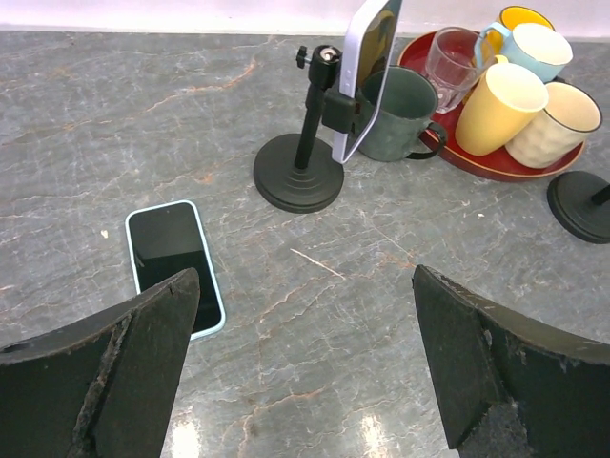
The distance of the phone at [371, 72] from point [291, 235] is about twenty centimetres.
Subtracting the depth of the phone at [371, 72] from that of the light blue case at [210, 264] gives ten centimetres.
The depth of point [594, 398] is six centimetres.
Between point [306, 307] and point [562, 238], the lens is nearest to point [306, 307].
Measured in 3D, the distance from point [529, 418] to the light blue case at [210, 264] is thirty-five centimetres.
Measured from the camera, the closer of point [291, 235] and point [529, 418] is point [529, 418].
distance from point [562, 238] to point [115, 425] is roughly fifty-six centimetres
